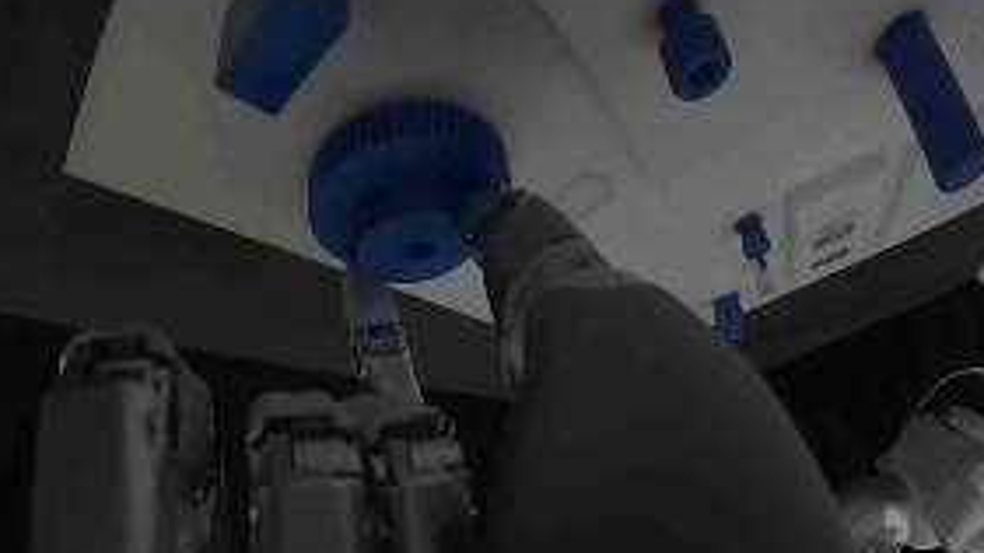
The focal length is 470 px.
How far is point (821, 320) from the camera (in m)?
0.46
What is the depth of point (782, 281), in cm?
29.4
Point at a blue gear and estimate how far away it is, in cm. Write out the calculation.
Pixel: (390, 190)
Opposite edges: (358, 264), (446, 105)
Size in the image = √((446 − 358)² + (264 − 105)²) = 182 px
True size ≈ 4.4 cm
Distance = focal length × true size / size in the image = 470 × 4.4 / 182 = 11.4 cm
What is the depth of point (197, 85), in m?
0.09
